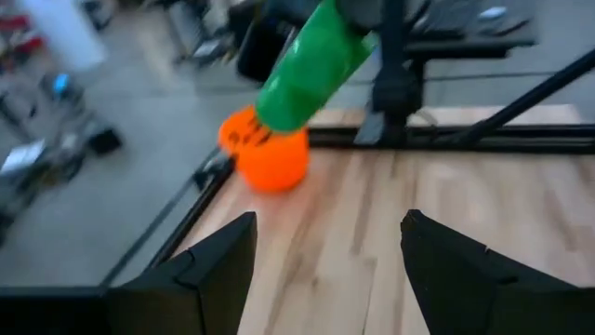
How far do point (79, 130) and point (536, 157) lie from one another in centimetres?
398.2

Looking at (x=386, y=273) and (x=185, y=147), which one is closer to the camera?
(x=386, y=273)

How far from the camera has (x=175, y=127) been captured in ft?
10.850

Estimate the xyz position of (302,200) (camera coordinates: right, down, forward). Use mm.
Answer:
(5, 60, 601)

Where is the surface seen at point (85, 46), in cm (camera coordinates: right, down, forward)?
(-341.8, -195.8, 473.3)

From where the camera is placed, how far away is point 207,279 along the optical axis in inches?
2.51

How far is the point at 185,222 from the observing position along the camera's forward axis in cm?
59.7

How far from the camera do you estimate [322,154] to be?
707mm

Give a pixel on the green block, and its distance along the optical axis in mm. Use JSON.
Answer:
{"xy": [307, 69], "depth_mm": 127}

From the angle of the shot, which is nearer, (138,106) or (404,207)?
(404,207)

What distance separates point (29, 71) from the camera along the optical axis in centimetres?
409.0

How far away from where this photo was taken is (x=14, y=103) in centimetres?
356.6

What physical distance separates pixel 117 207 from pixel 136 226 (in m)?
0.373

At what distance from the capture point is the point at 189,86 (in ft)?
13.765

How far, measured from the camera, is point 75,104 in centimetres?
367.7

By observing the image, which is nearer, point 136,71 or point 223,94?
point 223,94

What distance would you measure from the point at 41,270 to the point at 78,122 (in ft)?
6.744

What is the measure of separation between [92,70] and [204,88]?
2.836 meters
